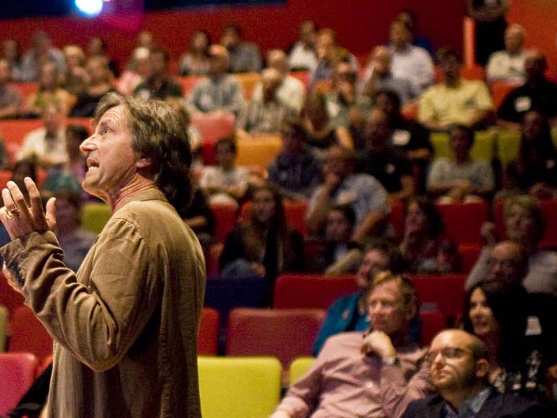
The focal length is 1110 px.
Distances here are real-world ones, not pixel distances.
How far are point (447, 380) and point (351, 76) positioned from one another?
492 cm

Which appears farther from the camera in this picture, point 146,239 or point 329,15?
point 329,15

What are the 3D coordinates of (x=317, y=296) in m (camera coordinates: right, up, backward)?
(0.18, -0.40, -5.07)

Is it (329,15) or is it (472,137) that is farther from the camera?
(329,15)

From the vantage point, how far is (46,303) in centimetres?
178

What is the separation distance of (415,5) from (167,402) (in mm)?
8757

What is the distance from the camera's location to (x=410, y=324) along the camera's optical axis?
418cm

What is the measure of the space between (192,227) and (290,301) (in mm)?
1143

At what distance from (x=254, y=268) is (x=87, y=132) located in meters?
2.01

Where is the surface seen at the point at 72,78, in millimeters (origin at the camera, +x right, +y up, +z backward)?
(-1730, 1093, -9209)

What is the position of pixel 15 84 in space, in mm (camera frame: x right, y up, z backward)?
(-2427, 1152, -10126)

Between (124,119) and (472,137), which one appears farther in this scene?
(472,137)

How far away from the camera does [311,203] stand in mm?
6208

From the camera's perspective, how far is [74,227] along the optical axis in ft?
18.6

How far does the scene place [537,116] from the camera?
21.1 feet

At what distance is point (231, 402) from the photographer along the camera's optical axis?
13.3 feet

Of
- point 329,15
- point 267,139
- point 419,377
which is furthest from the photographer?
point 329,15

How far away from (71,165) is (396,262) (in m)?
3.12

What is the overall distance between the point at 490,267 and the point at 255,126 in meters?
3.69

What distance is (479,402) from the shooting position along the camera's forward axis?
3356mm

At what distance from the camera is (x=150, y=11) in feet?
35.8

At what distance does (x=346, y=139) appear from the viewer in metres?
7.20

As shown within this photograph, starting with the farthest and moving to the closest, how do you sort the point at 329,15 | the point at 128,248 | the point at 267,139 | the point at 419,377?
the point at 329,15 → the point at 267,139 → the point at 419,377 → the point at 128,248
